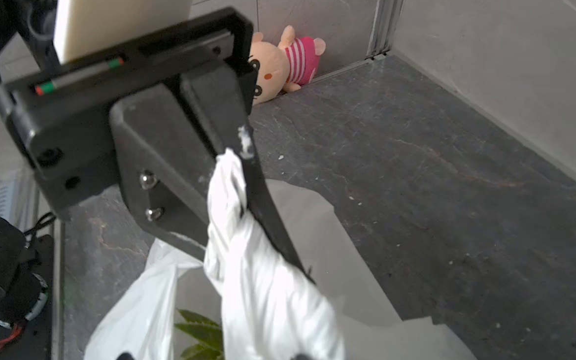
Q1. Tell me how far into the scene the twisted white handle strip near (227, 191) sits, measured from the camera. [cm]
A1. 9.9 centimeters

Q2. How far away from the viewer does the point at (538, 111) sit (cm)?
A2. 57.3 centimeters

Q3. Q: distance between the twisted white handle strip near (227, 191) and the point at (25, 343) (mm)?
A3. 444 millimeters

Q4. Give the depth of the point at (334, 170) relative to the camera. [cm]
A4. 55.0 centimeters

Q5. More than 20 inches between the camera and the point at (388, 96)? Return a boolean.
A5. True

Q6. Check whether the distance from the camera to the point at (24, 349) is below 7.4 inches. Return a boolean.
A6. False

